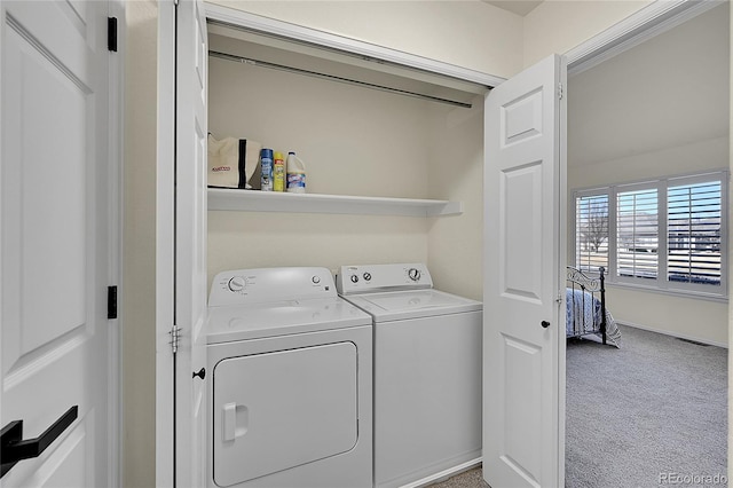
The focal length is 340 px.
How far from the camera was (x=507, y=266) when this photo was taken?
1715mm

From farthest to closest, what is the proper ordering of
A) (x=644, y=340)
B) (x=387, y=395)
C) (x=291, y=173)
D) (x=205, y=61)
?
(x=644, y=340) > (x=291, y=173) > (x=387, y=395) > (x=205, y=61)

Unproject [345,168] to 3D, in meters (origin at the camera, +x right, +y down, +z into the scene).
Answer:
(-0.15, -0.54, 2.44)

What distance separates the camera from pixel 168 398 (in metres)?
0.89

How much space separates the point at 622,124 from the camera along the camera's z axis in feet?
12.6

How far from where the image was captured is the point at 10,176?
65 centimetres

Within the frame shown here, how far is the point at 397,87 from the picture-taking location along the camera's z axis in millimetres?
2520

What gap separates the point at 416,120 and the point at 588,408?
2.62 metres

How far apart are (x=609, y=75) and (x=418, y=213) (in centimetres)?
211

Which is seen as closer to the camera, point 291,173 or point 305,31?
point 305,31

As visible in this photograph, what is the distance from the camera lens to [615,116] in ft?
12.0

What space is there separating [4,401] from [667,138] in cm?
586

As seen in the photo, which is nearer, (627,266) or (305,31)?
(305,31)

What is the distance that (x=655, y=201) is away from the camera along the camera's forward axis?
180 inches

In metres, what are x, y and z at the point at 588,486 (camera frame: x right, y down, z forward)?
(1.18, 1.28, 1.79)

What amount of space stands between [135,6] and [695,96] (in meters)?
4.45

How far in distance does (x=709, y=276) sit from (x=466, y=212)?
4.02 m

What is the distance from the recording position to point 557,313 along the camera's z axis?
1487mm

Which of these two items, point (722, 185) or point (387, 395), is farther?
point (722, 185)

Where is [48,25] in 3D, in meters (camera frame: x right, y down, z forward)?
(-0.71, -0.49, 0.75)

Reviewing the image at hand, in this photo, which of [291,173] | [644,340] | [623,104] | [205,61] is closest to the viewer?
[205,61]

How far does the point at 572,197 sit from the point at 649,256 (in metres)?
1.34

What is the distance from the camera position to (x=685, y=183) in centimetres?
429
